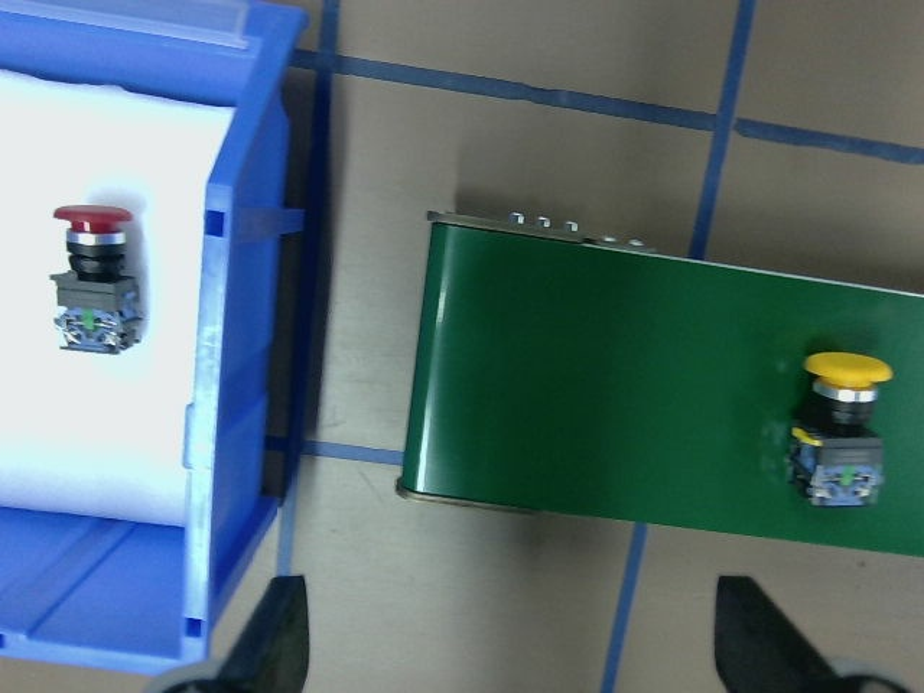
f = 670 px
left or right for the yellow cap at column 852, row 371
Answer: Right
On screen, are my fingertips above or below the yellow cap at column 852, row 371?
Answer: Below
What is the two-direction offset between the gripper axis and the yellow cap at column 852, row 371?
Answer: 19.0cm to the right and 2.4cm up
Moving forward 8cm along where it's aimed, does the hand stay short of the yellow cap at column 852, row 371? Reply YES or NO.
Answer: YES
